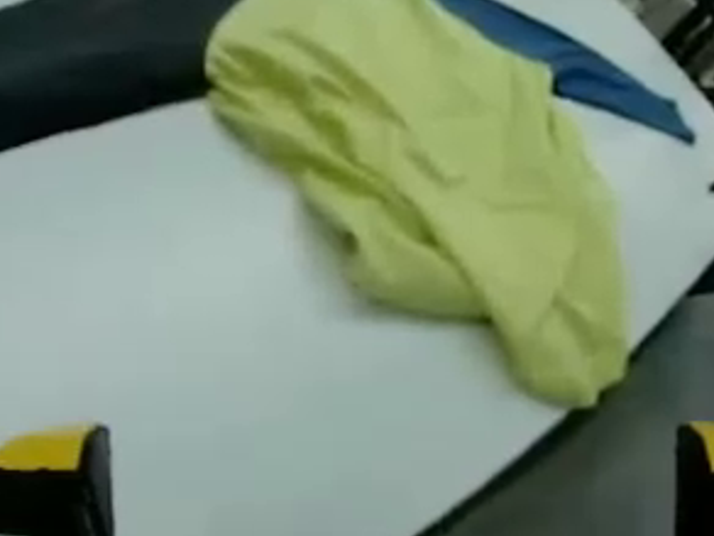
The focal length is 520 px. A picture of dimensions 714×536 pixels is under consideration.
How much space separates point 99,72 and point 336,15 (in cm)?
19.0

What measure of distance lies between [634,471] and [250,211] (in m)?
0.265

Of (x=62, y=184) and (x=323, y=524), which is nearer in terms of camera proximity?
(x=323, y=524)

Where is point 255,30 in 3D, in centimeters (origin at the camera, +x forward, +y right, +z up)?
(30.8, -6.8, 15.2)

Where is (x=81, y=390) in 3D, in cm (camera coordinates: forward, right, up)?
(18.2, -10.9, -5.1)

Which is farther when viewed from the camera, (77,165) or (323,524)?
(77,165)

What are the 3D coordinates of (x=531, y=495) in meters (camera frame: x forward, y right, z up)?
(0.242, 0.088, -0.121)

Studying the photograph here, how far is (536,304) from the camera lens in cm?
26.8

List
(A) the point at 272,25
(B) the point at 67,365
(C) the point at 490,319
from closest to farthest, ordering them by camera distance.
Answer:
(B) the point at 67,365 → (C) the point at 490,319 → (A) the point at 272,25

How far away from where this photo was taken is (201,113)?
272 millimetres

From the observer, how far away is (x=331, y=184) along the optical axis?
0.270 metres

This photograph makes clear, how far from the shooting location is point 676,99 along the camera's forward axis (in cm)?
61.7

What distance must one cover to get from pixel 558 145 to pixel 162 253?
11.57 inches

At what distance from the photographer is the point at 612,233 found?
0.357m

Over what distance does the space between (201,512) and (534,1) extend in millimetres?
639

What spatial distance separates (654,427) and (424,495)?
0.565ft

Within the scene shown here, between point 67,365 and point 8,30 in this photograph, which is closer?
point 67,365

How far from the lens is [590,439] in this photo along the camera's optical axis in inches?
10.88

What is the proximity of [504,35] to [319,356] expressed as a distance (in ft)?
1.246

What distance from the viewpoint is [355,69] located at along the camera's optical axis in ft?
1.009

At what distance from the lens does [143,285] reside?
0.214m

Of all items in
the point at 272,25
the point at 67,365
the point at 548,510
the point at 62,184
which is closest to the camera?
the point at 67,365

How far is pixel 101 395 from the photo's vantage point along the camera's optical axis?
18.4 cm
